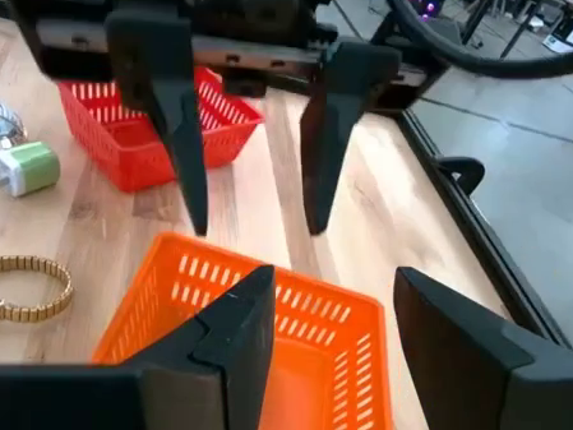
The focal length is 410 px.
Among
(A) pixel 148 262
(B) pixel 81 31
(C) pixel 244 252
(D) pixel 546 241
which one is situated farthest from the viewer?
(D) pixel 546 241

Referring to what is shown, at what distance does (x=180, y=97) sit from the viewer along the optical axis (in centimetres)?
15.5

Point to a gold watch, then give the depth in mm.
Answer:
[0, 295], 254 mm

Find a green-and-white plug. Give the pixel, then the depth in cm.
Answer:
(22,167), 29.9 cm

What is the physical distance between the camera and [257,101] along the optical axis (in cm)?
54.0

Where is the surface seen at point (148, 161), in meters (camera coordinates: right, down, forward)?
(-0.111, -0.043, 0.337)

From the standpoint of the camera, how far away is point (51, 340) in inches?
9.67

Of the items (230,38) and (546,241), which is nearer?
(230,38)

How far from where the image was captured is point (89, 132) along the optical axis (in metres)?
0.33

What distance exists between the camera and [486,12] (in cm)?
480.4

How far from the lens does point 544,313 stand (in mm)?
394

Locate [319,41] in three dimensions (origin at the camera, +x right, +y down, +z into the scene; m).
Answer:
(0.015, -0.078, 0.184)

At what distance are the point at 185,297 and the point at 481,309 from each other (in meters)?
0.23

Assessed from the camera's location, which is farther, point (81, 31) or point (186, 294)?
point (186, 294)

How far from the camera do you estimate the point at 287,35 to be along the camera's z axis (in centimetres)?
17.9

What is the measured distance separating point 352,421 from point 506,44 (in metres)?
5.90

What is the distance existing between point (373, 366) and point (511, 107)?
460.2 cm

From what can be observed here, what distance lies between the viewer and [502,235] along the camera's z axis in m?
2.31

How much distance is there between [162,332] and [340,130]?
18.0 cm
